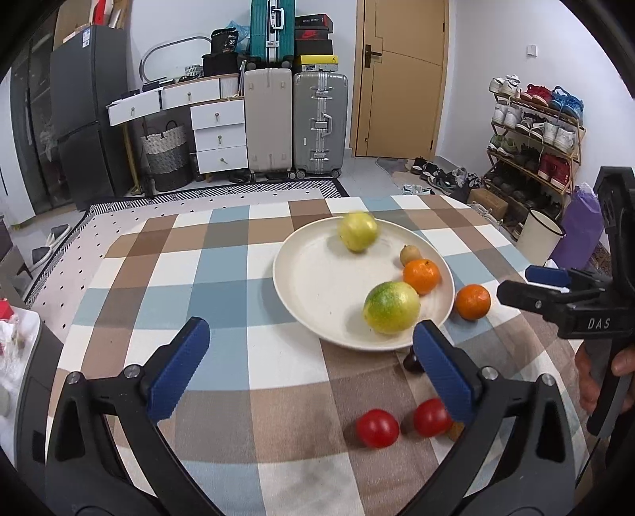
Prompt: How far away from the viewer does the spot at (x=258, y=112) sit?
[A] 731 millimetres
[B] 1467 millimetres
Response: B

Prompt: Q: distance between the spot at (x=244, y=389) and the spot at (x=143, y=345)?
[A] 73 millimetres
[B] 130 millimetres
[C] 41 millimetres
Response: B

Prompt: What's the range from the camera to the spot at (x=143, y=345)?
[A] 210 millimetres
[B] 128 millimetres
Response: A

